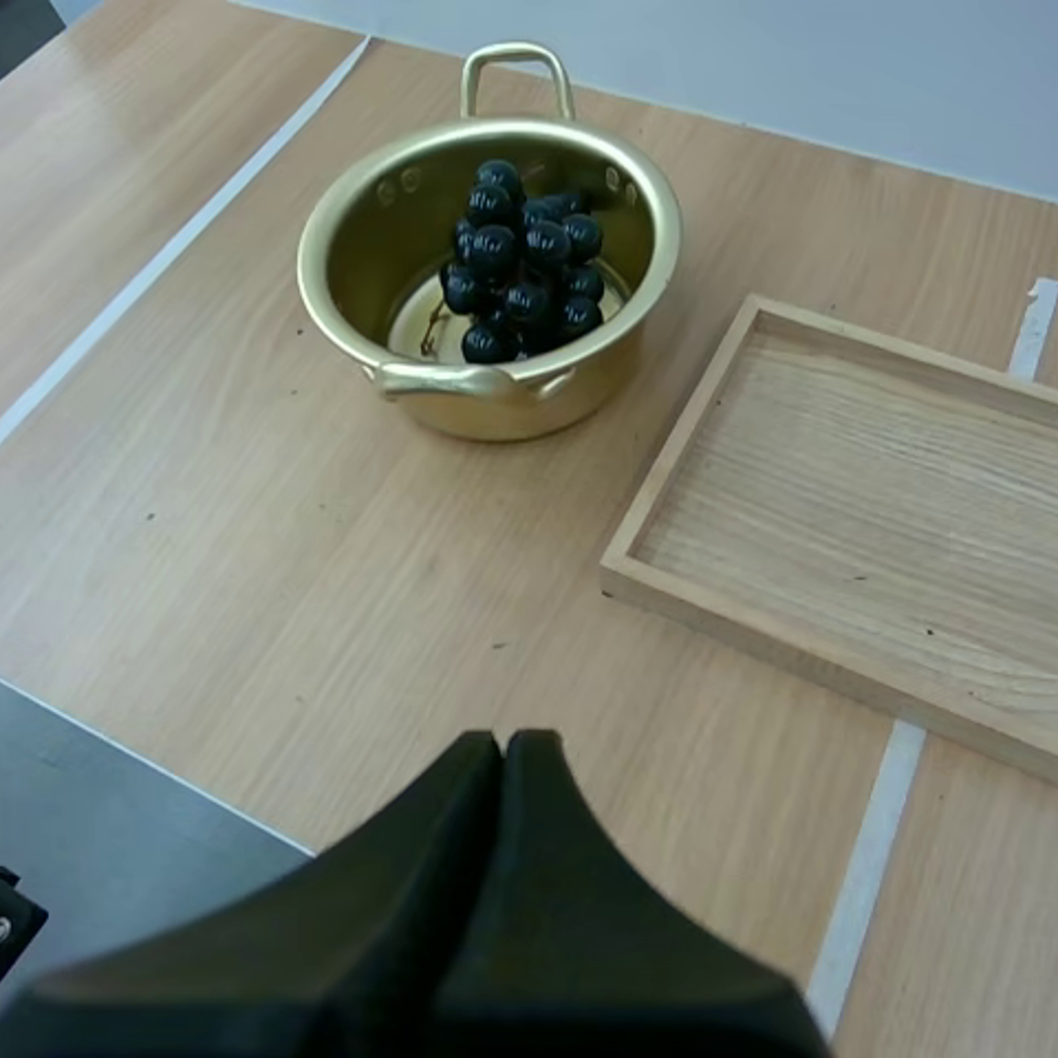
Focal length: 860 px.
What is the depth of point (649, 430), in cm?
40.0
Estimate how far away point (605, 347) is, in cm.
33.7
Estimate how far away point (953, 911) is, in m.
0.292
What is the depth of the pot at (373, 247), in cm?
41.3
